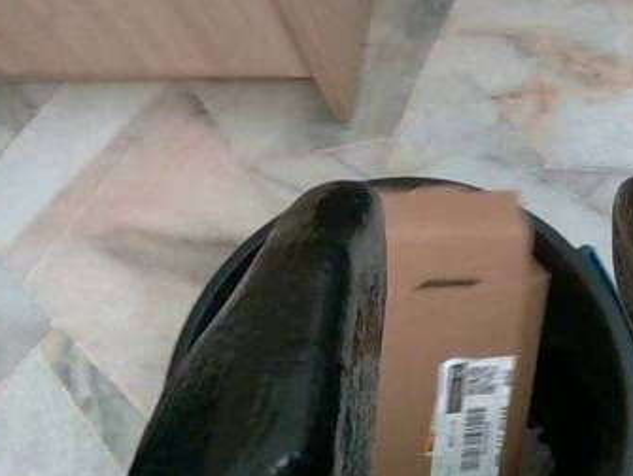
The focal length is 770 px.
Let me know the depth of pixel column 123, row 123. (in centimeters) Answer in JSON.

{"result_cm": 98.3}

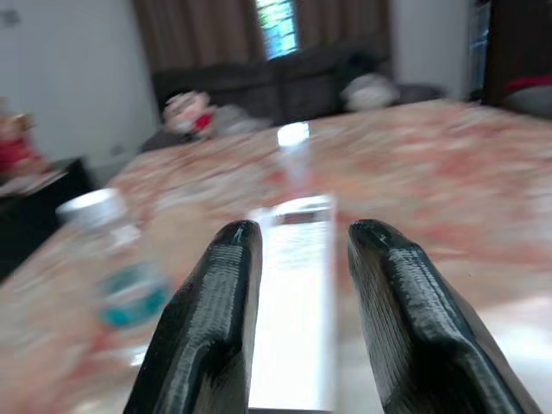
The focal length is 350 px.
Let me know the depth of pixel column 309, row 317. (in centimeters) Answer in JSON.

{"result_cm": 25.0}

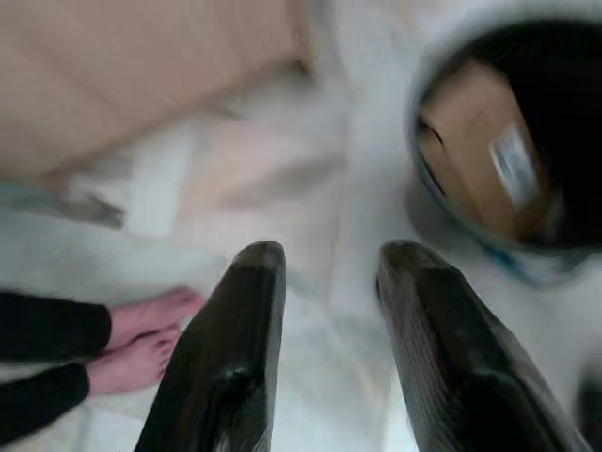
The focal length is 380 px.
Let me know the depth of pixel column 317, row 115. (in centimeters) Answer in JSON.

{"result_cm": 77.9}

